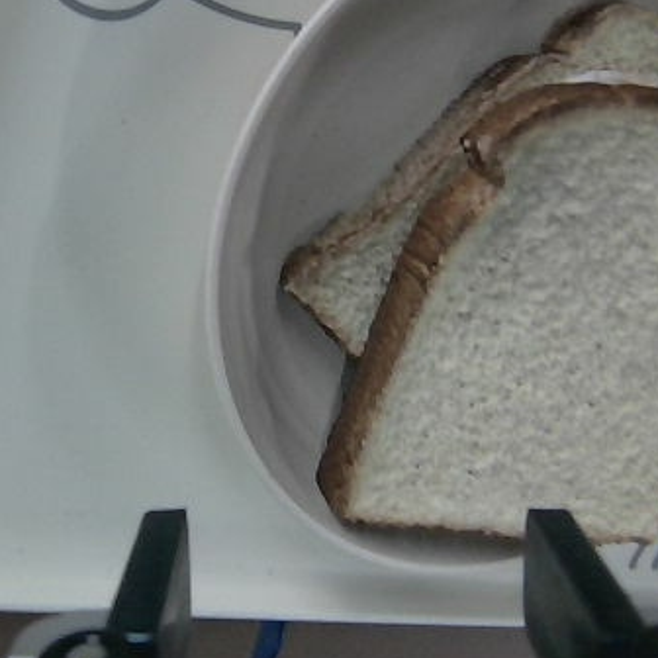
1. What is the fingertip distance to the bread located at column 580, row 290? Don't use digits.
Eleven centimetres.
